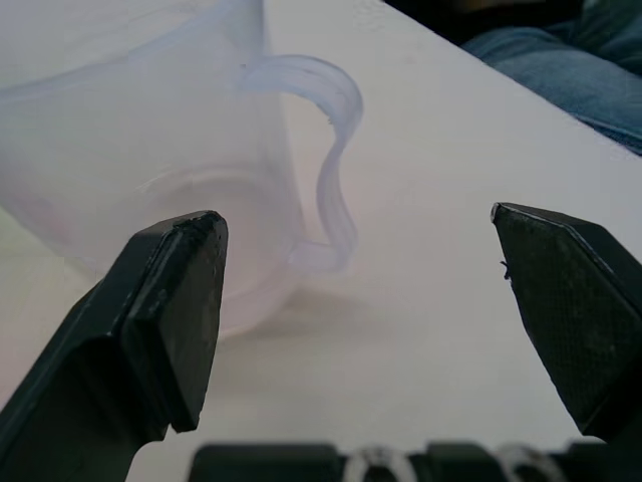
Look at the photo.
<question>Is the point at (360, 316) more than 300mm from where the picture was taken? Yes or no?</question>
<answer>No</answer>
<question>Is the point at (276, 322) more than 300mm from where the picture was taken? Yes or no?</question>
<answer>No</answer>
<question>Is the point at (590, 319) more than 30mm from where the picture was taken? Yes or no?</question>
<answer>Yes</answer>
<question>Is the point at (575, 398) more than 100mm from where the picture was taken? Yes or no?</question>
<answer>No</answer>
<question>Is the point at (162, 405) more than 100mm from where the picture was taken? Yes or no?</question>
<answer>No</answer>
<question>Is the point at (129, 458) more than 40mm from where the picture was taken? Yes or no?</question>
<answer>Yes</answer>
<question>Guess how far the point at (531, 334) is from the lens. No need to be exact.</question>
<answer>Approx. 81mm</answer>
